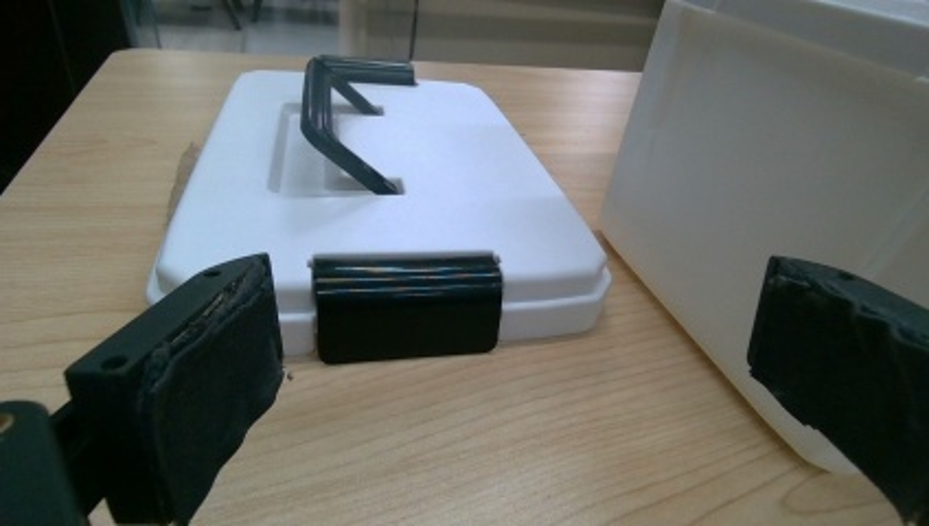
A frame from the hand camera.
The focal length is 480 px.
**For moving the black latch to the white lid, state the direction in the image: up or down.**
up

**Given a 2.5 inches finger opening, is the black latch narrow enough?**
yes

